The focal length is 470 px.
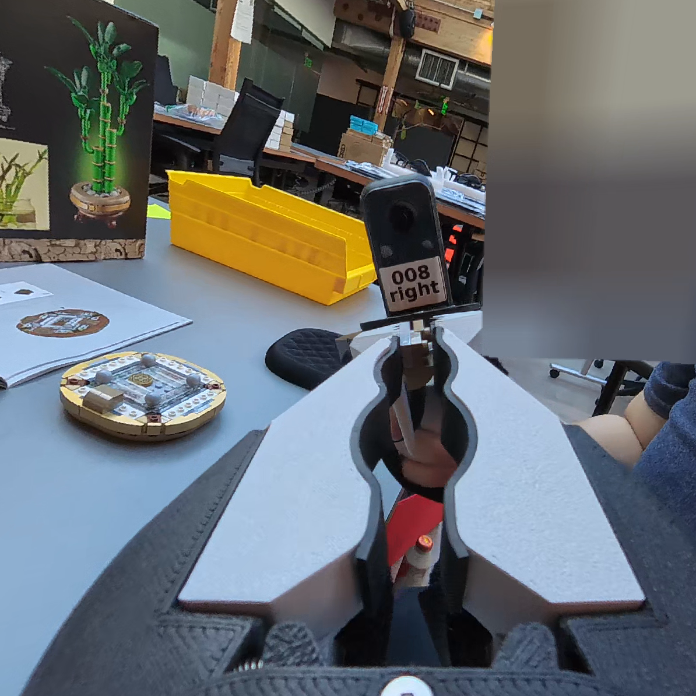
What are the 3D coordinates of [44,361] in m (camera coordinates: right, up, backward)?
(-0.221, -0.013, -0.396)

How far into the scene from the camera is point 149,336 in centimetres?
47.7

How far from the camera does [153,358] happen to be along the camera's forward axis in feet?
1.29

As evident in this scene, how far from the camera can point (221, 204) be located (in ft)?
2.34

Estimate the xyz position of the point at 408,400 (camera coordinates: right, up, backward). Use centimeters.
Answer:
(2.7, -2.3, -19.3)

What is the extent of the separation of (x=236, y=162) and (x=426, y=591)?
9.586 ft

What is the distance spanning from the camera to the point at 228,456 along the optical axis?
93mm

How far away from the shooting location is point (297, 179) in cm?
468.5

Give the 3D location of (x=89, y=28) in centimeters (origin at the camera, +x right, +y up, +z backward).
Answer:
(-24.2, 30.8, -53.1)

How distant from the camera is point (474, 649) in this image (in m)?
0.21

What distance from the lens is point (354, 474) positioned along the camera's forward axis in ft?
0.28

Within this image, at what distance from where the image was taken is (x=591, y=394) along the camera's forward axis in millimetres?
2758

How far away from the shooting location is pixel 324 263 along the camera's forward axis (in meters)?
0.68
